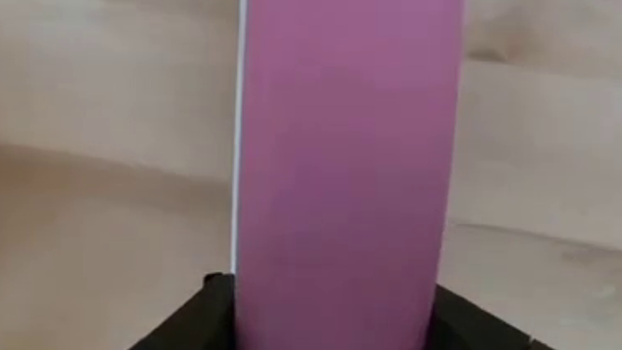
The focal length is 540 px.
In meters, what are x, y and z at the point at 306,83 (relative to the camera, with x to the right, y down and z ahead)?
(-0.001, -0.013, 0.081)

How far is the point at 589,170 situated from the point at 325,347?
0.107 m

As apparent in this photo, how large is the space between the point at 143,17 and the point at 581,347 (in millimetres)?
168

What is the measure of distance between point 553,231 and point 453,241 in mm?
29

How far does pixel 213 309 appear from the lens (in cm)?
8.5

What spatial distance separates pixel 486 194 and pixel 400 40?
8.9 centimetres

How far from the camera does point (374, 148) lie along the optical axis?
83 millimetres

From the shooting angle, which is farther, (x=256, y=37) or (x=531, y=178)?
(x=531, y=178)

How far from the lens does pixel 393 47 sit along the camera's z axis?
8.3cm

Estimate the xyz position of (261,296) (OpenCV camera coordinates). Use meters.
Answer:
(-0.008, 0.019, 0.082)

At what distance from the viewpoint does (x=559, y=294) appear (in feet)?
0.555

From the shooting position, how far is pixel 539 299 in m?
0.170

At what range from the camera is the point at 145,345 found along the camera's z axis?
7.1cm

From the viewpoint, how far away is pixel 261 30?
8.1 centimetres

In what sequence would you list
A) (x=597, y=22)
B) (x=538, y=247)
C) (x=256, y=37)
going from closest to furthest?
1. (x=256, y=37)
2. (x=597, y=22)
3. (x=538, y=247)

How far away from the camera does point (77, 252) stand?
17.1 centimetres

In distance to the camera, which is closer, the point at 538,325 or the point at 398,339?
the point at 398,339

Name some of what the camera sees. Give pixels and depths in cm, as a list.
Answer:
- pink stapler (349, 155): 8.2 cm
